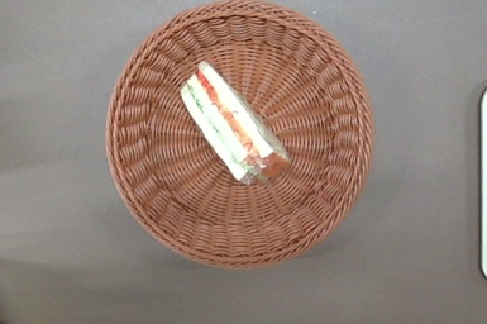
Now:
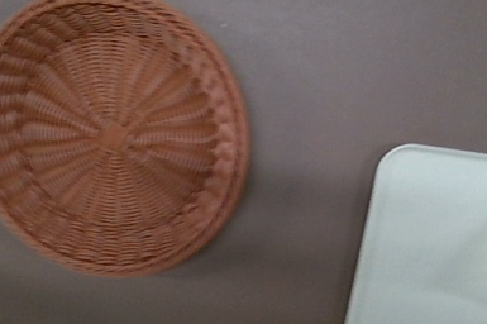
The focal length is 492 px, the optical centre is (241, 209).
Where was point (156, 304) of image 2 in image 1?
[302, 284]
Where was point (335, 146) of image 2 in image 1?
[438, 94]
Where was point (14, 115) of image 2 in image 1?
[143, 142]
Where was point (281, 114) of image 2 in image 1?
[382, 79]
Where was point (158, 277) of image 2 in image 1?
[300, 259]
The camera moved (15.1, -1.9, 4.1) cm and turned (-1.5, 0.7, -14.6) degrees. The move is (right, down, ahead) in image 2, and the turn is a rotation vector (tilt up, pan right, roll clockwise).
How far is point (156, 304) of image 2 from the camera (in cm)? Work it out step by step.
Same point in image 1: (302, 284)
Lens distortion: small
Without the rotation = (302, 284) rotated by (1.5, -0.7, 14.6) degrees = (277, 283)
Disparity in x = 277 - 156 = 121 px
Pixels from centre = 277 - 241 = 36 px
Depth = (focal length · move right - pixels from centre · move ahead) / disparity = (492 · 15.1 - 36 · 4.1) / 121 = (7429.2 - 147.6) / 121 = 7281.6 / 121 = 60.2 cm
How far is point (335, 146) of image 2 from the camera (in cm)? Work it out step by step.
Same point in image 1: (438, 94)
Lens distortion: small
Without the rotation = (438, 94) rotated by (1.5, -0.7, 14.6) degrees = (456, 134)
Disparity in x = 456 - 335 = 121 px
Pixels from centre = 456 - 241 = 215 px
Depth = (focal length · move right - pixels from centre · move ahead) / disparity = (492 · 15.1 - 215 · 4.1) / 121 = (7429.2 - 881.5) / 121 = 6547.7 / 121 = 54.1 cm
